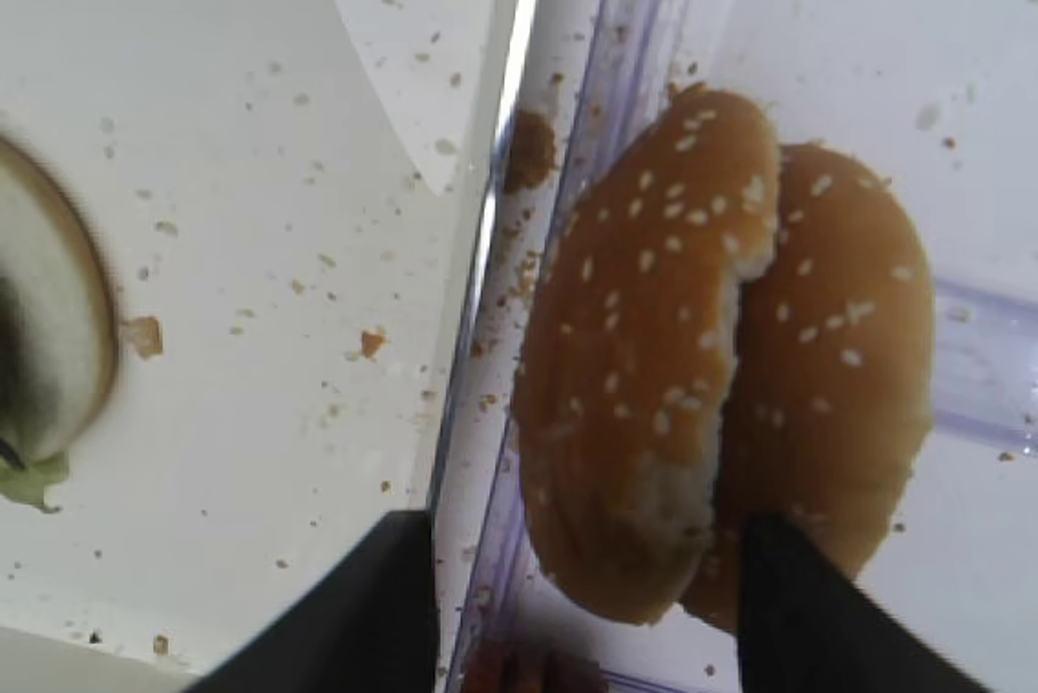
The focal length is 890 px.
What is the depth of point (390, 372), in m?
0.216
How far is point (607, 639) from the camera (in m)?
0.244
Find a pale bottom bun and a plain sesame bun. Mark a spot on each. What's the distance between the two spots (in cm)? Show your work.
Pale bottom bun: pixel (59, 350), depth ≈ 20.6 cm
Plain sesame bun: pixel (627, 368), depth ≈ 11.6 cm
Gap in the image plane ≈ 12.6 cm
Depth gap = 20.6 − 11.6 = 9.0 cm
Straight-line distance = √(gap in the image plane² + depth gap²) = √(12.6² + 9.0²) = 15.5 cm
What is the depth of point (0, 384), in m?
0.202
